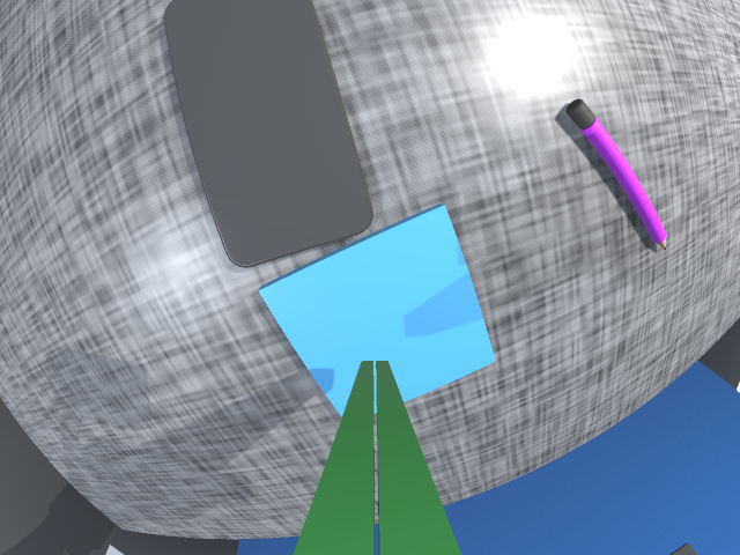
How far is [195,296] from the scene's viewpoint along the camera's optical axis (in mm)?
158

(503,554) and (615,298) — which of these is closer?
(615,298)

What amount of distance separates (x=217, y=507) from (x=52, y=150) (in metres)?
0.325

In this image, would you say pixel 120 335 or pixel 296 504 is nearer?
pixel 120 335

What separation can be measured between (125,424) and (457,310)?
0.268m

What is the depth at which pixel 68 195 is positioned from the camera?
5.07 inches

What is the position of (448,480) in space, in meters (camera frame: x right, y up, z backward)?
(0.067, -0.173, -0.229)

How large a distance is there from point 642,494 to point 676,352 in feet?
1.147

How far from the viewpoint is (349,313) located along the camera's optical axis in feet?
0.524

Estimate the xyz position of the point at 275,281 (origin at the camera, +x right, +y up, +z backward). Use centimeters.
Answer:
(-4.6, -0.2, -15.3)

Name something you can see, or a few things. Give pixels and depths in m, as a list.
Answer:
- phone [266, 126]: 0.126 m
- marker [618, 168]: 0.141 m
- tile [385, 309]: 0.160 m

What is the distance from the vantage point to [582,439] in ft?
0.774

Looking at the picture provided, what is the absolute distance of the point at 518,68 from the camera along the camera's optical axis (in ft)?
0.428

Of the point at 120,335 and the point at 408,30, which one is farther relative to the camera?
the point at 120,335

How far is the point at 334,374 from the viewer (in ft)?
0.562

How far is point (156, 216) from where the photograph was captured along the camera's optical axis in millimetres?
141

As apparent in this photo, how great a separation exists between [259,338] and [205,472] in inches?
6.10

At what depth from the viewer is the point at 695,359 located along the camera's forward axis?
23.0 cm
